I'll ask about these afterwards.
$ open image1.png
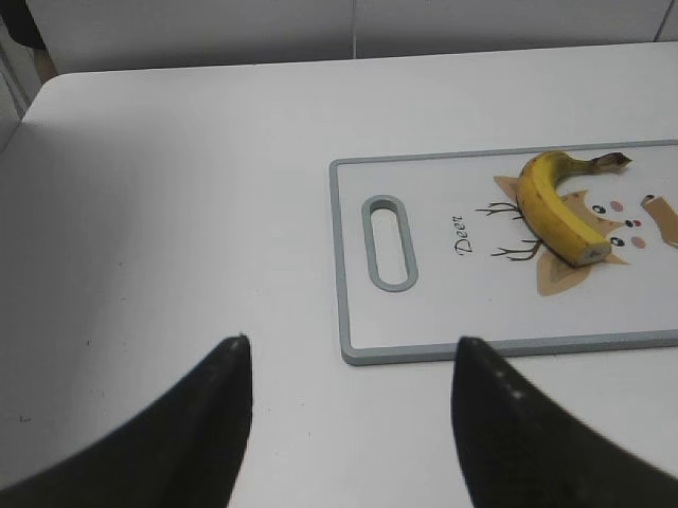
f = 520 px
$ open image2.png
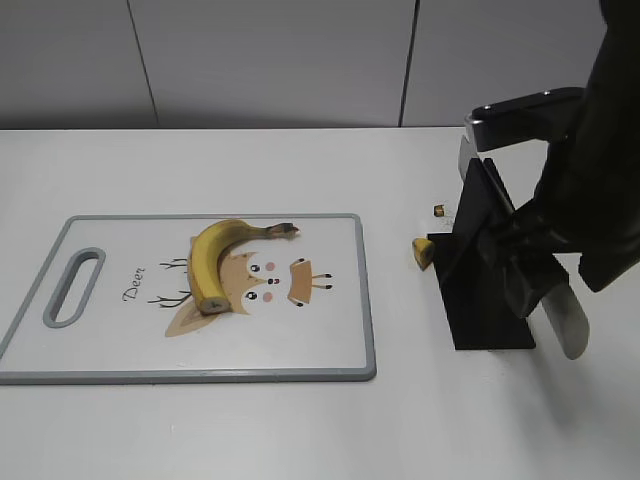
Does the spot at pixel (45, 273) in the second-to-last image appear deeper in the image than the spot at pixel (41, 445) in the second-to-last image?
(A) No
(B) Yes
B
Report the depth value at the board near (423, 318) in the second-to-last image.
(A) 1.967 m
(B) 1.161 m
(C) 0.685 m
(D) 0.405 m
D
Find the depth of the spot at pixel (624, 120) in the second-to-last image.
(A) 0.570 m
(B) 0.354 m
A
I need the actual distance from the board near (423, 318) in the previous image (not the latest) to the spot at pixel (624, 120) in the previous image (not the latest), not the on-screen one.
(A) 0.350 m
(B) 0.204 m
A
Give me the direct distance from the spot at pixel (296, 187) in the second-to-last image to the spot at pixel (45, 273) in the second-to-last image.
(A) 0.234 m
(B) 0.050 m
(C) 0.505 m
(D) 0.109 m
A
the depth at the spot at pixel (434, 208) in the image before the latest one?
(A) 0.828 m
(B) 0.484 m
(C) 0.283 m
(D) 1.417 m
B
